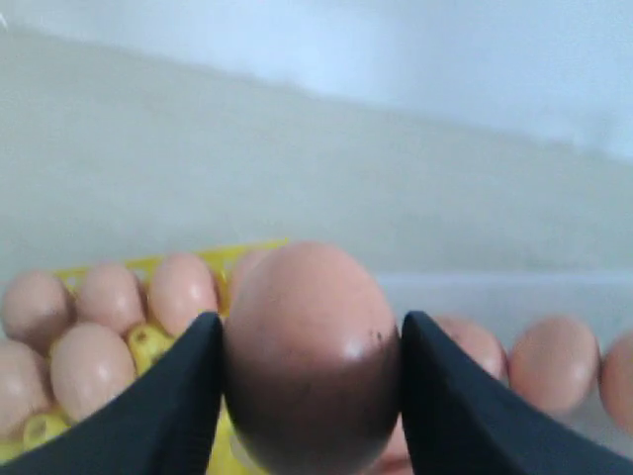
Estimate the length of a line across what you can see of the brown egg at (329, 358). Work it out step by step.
Actual size ≈ 3.7 cm
Edge pixels: (225, 358), (399, 358)
Size in the image = 399 − 225 = 174 px
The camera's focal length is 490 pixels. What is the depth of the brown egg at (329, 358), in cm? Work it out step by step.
Depth = focal length × actual size / size in the image = 490 × 3.7 / 174 = 10.4 cm
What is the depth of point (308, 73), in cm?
55.5
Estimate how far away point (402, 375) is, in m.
0.107
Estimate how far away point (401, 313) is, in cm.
34.6
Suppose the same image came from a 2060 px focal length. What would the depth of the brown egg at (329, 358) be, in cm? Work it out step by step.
Depth = focal length × actual size / size in the image = 2060 × 3.7 / 174 = 43.8 cm
